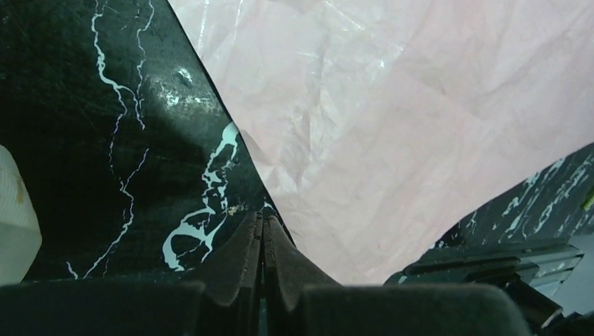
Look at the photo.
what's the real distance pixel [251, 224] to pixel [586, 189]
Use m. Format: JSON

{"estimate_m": 0.543}

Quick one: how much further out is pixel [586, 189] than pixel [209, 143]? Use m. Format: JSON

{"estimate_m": 0.347}

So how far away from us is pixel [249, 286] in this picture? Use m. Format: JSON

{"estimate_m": 0.081}

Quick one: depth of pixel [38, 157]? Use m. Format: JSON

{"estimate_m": 0.118}

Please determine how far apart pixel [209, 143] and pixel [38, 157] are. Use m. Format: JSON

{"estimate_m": 0.063}

